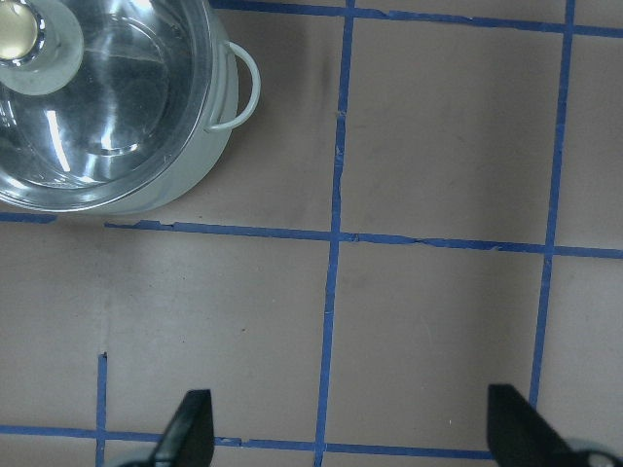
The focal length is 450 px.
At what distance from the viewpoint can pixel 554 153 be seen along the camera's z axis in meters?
0.490

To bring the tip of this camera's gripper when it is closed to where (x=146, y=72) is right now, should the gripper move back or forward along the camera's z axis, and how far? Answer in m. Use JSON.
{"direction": "forward", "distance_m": 0.227}

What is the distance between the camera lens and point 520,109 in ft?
1.597

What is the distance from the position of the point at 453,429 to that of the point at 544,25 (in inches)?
17.79

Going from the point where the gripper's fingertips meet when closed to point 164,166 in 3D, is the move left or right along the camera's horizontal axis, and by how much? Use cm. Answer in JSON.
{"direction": "left", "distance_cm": 12.9}

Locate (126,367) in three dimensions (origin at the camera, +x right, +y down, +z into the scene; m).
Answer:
(-0.207, 0.148, 0.500)

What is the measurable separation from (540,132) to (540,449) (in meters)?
0.453

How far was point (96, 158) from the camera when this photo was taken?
1.252 ft

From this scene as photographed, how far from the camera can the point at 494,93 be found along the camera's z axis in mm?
485

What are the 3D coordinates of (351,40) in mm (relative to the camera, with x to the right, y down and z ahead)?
(41, -205, 480)

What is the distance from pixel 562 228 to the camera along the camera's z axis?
495mm

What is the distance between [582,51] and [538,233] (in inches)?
7.93

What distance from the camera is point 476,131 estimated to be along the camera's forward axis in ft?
1.600

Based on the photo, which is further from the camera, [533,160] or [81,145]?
[533,160]

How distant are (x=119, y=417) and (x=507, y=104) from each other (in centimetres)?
54.7

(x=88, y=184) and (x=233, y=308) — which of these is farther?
(x=233, y=308)

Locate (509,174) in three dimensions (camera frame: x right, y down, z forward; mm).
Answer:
(213, -64, 491)

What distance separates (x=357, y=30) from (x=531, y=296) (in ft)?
1.130

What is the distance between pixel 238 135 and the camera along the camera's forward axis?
1.592 ft

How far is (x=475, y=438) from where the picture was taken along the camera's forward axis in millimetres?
508

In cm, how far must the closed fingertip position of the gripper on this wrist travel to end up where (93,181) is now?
30.2

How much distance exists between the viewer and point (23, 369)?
1.640ft

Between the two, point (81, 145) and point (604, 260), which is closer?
point (81, 145)

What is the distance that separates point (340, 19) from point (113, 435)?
1.701 ft

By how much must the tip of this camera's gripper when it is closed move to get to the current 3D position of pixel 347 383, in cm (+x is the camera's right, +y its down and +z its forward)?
(2.5, 10.9, 34.3)
